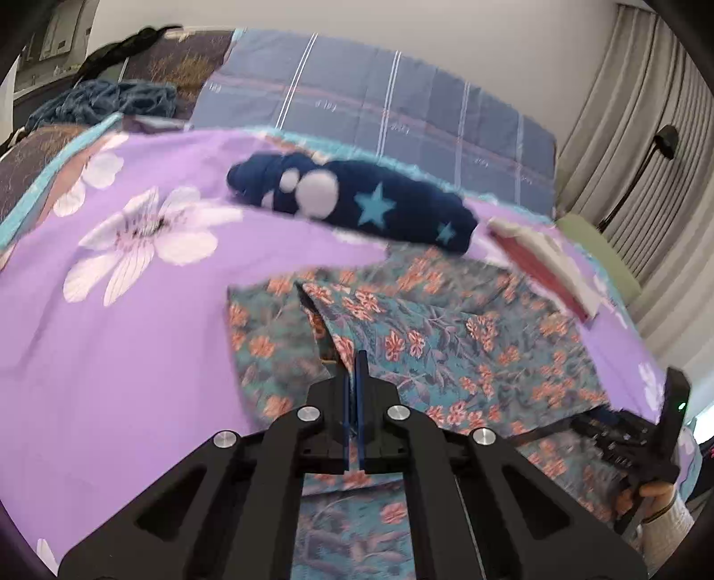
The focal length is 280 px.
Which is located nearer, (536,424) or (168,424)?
(168,424)

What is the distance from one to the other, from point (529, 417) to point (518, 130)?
119.4 cm

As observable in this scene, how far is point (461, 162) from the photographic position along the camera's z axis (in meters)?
0.86

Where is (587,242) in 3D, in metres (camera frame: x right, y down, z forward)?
(1.029, -0.209, 0.868)

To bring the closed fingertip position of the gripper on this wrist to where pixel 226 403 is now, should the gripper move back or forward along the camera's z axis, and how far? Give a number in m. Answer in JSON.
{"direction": "forward", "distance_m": 0.021}

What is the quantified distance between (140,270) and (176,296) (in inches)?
2.44

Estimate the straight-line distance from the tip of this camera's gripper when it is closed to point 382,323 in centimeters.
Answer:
5.8

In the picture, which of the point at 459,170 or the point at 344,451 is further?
the point at 459,170

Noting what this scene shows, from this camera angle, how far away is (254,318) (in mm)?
191

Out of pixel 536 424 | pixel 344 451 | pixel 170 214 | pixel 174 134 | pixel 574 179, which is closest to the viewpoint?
pixel 344 451

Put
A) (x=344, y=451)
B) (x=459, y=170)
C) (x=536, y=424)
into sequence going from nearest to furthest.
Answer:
(x=344, y=451), (x=536, y=424), (x=459, y=170)

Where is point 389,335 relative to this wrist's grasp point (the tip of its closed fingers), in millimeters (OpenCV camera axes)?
(24, -5, 50)

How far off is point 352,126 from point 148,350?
0.78m

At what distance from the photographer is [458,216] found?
317 millimetres

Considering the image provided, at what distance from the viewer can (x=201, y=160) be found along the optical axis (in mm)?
390

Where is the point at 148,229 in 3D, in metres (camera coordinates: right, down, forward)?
(-0.251, -0.074, 0.260)

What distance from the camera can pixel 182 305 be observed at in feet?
0.63

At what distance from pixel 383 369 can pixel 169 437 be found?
0.14m

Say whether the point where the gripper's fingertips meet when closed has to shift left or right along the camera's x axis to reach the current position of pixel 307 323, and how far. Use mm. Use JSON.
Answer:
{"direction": "left", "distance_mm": 35}

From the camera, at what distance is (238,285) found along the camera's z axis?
224 mm

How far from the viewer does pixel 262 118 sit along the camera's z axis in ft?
2.04

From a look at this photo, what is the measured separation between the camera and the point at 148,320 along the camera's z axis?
0.17m

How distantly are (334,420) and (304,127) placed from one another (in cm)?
78.1

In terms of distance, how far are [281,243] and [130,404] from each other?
215mm

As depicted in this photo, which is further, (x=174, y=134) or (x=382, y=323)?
(x=174, y=134)

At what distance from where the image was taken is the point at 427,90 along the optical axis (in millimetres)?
763

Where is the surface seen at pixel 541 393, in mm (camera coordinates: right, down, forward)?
(201, 111, 228)
